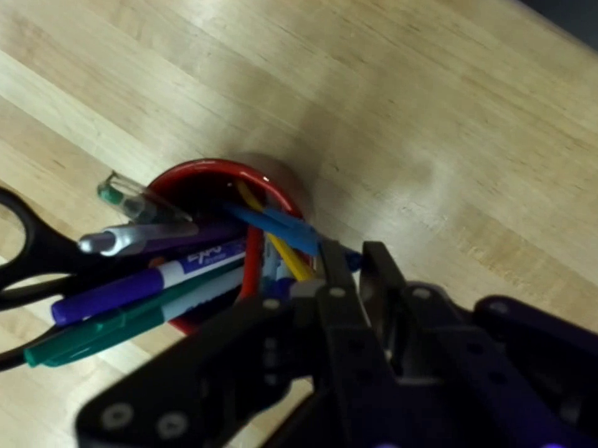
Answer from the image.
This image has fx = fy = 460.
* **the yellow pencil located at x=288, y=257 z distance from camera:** 20.2cm
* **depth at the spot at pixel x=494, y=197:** 27.0cm
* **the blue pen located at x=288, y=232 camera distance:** 20.2cm
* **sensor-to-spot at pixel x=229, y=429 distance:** 10.1cm
